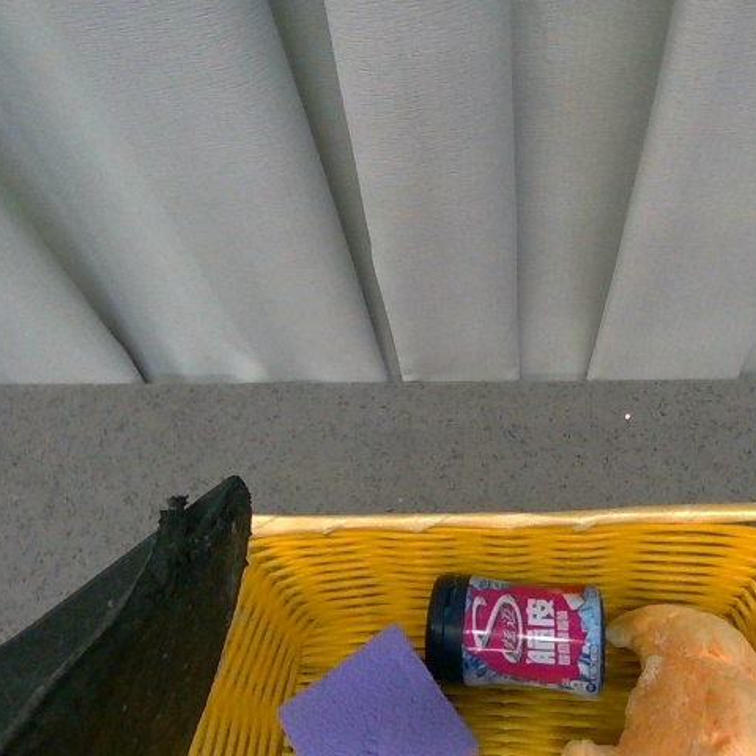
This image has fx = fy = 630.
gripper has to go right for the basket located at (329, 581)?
no
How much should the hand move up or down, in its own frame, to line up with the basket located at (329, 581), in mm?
178 down
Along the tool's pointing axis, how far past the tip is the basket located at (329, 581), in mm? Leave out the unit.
148
